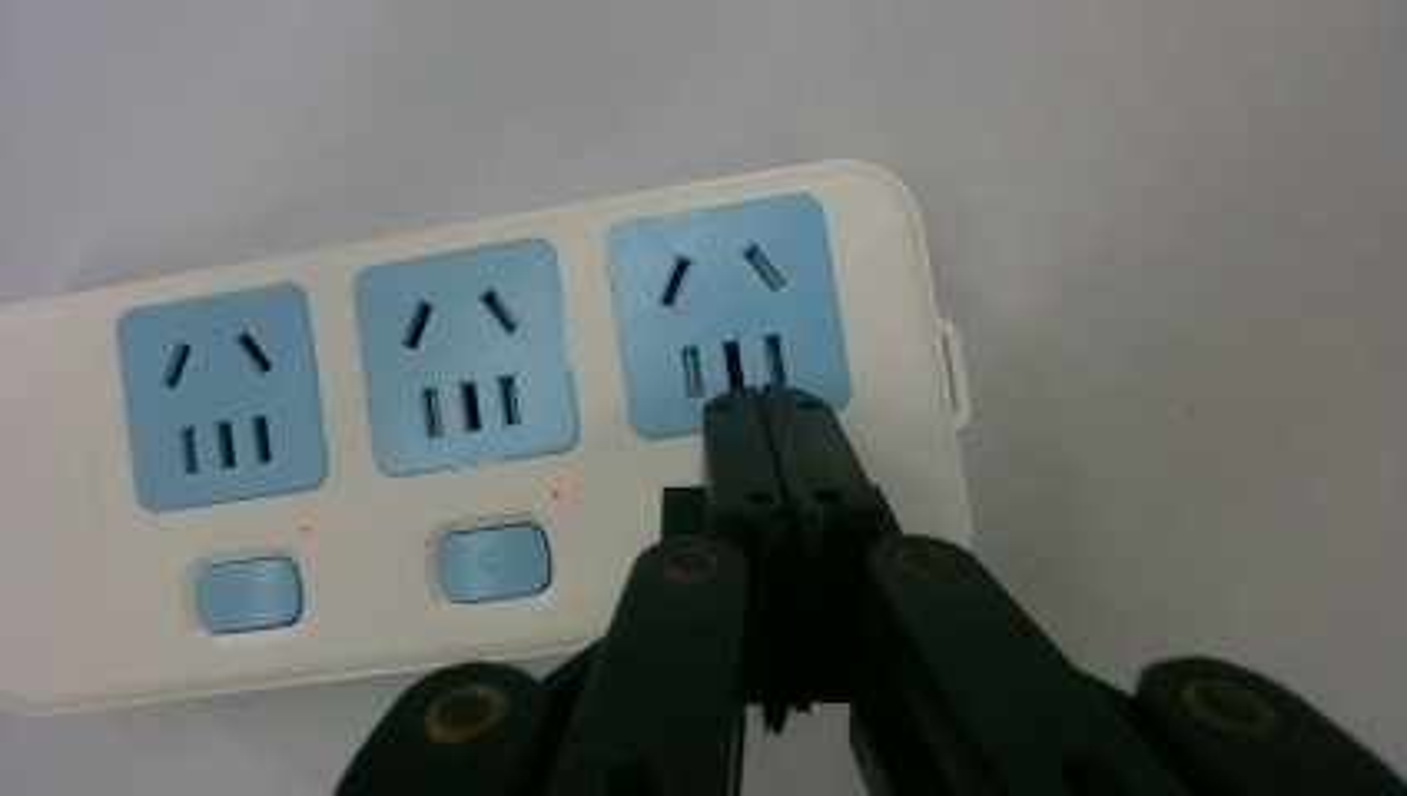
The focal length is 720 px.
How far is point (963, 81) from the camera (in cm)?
14.3
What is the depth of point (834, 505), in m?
0.074
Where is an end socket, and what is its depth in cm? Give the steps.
Pixel: (725, 316)
Endpoints: (619, 333), (835, 299)
Apparent size = √((835 − 619)² + (333 − 299)²) = 219 px
Actual size ≈ 3.4 cm
Distance = focal length × actual size ÷ apparent size = 720 × 3.4 ÷ 219 = 11.2 cm
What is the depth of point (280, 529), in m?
0.117
